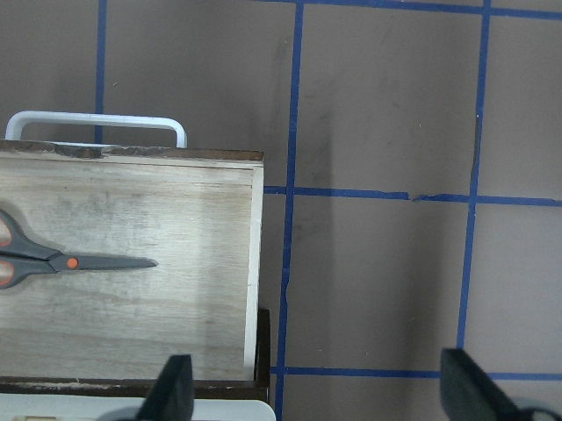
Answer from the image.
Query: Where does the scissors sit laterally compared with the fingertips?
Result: 26.7 centimeters left.
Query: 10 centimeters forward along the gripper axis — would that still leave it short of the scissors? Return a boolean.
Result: True
